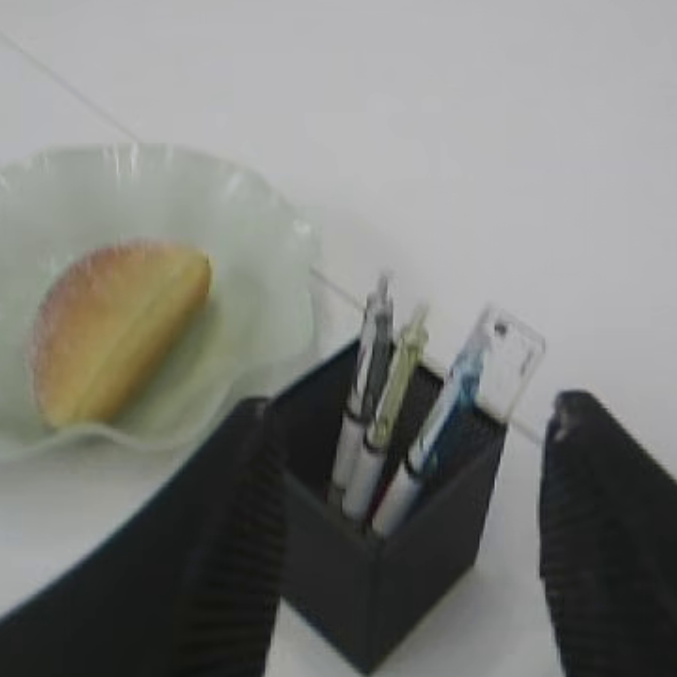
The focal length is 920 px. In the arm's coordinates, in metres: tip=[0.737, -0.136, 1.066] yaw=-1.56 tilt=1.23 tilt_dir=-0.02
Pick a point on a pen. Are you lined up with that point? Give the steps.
Pen: pixel (378, 311)
Going straight down, the gripper lands: below the picture
Gap right in the picture ≈ 0.011 m
Gap up in the picture ≈ 0.168 m
Picture right, in the arm's axes = (cos(yaw), sin(yaw)) = (cos(-1.56), sin(-1.56)) = (0.011, -1.000)
Picture up, in the arm's axes = (-sin(yaw), cos(yaw)) = (1.000, 0.011)
Move = gap right * picture right + gap up * picture up = 0.011 * (0.011, -1.000) + 0.168 * (1.000, 0.011) = (0.168, -0.009) m
New position = tip + move = (0.737, -0.136) + (0.168, -0.009) = (0.905, -0.145) m
Distance to move = sqrt(0.168^2 + (-0.009)^2) = 0.168 m
Lined up (within 0.02 m)? 0.168 >= 0.02, so no
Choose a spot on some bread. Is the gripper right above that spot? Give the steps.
Bread: pixel (123, 301)
Going straight down, the gripper lands: below the picture
Gap right in the picture ≈ -0.106 m
Gap up in the picture ≈ 0.226 m
Picture right, in the arm's axes = (cos(yaw), sin(yaw)) = (cos(-1.56), sin(-1.56)) = (0.011, -1.000)
Picture up, in the arm's axes = (-sin(yaw), cos(yaw)) = (1.000, 0.011)
Move = gap right * picture right + gap up * picture up = -0.106 * (0.011, -1.000) + 0.226 * (1.000, 0.011) = (0.225, 0.108) m
New position = tip + move = (0.737, -0.136) + (0.225, 0.108) = (0.962, -0.028) m
Distance to move = sqrt(0.225^2 + 0.108^2) = 0.250 m
Lined up (within 0.02 m)? 0.250 >= 0.02, so no
